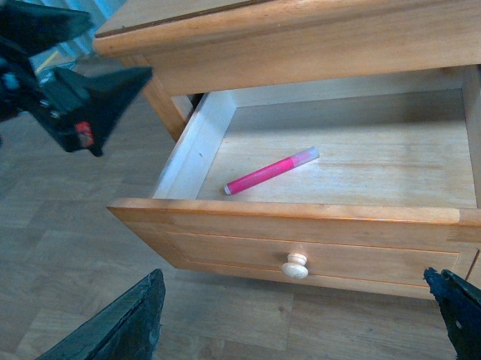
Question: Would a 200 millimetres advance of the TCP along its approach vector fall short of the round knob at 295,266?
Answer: Nope

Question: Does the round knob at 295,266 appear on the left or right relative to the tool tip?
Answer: Should be right.

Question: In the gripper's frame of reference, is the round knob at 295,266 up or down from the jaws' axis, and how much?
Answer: You'd move 131 millimetres down.

